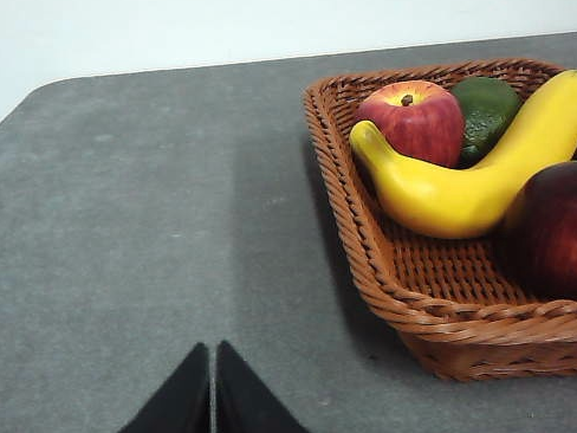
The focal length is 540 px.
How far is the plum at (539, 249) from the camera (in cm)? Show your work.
Real size: about 6.2 cm
Edge pixels: (539, 172), (539, 293)
Size in the image = 293 - 172 = 121 px
Depth = focal length * real size / size in the image = 540 * 6.2 / 121 = 27.7 cm
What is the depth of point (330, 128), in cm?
34.8
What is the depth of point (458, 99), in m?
0.37
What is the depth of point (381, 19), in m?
0.67
